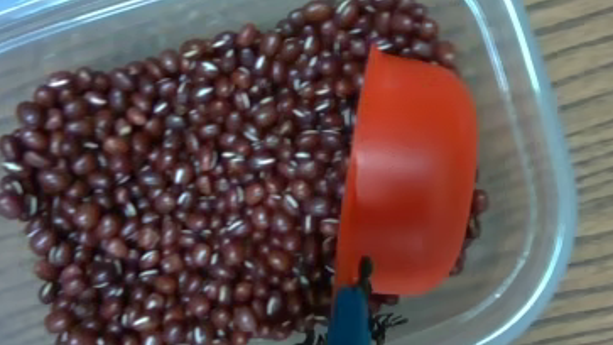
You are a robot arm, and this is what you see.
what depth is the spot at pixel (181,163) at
16.7 centimetres
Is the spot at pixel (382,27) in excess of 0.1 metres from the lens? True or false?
True
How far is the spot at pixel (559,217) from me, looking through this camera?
12.3 centimetres
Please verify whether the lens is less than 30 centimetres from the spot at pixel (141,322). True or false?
True
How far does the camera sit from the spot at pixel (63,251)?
16.6 centimetres
